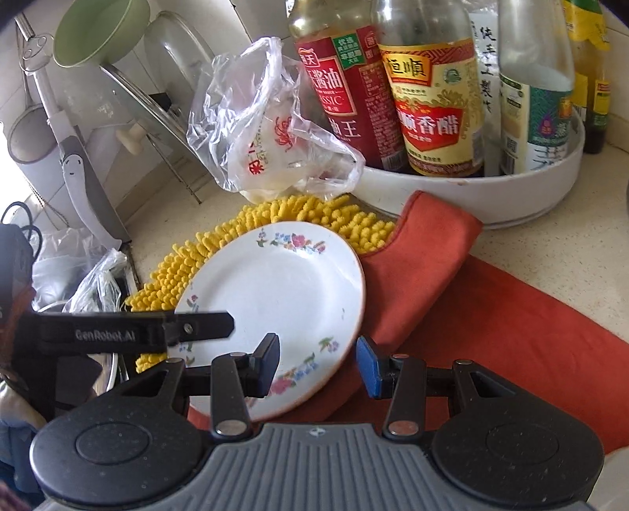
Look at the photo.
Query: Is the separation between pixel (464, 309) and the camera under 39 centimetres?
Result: yes
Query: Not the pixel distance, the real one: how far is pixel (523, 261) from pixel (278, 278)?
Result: 19.9 centimetres
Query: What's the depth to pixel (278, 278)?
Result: 23.8 centimetres
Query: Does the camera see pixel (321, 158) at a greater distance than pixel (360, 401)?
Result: yes
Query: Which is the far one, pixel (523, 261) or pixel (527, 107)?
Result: pixel (523, 261)
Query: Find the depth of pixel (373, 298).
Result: 19.0 centimetres
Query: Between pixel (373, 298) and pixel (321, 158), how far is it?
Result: 11.6 centimetres
